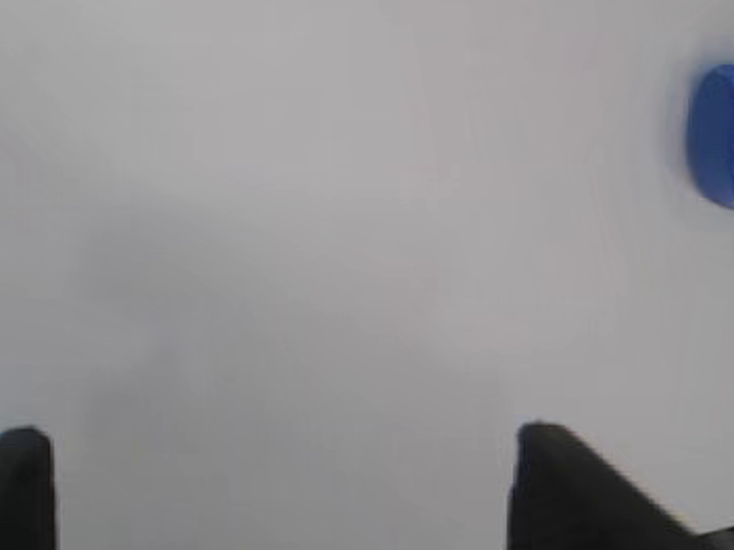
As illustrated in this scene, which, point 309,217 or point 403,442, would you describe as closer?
point 309,217

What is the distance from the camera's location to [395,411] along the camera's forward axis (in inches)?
10.87

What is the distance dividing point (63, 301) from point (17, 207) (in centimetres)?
2.5

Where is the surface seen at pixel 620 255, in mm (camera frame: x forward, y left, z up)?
(286, -68, 6)

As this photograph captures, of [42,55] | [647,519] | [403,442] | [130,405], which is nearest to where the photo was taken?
[647,519]

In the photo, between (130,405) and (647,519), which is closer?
(647,519)

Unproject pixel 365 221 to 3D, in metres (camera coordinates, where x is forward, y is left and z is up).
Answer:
(0.261, 0.000, 0.014)

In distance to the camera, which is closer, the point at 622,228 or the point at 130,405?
the point at 130,405

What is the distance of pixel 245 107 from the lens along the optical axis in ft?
0.803

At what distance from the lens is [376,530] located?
28.3cm

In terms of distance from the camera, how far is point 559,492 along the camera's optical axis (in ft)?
0.345

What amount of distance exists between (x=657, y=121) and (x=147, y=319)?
144 millimetres

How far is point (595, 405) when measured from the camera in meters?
0.294

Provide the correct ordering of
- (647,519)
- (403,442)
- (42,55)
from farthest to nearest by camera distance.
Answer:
(403,442), (42,55), (647,519)

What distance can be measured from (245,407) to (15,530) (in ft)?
0.532

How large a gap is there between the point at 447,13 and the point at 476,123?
0.029 m

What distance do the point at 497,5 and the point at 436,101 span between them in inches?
1.10

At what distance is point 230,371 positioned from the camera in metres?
0.259

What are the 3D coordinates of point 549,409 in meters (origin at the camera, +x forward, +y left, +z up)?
(0.290, -0.050, -0.037)

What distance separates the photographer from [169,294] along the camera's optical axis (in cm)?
25.0

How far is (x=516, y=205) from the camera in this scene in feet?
0.896

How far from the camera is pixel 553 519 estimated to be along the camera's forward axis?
10.7 centimetres

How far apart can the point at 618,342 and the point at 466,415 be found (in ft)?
0.155
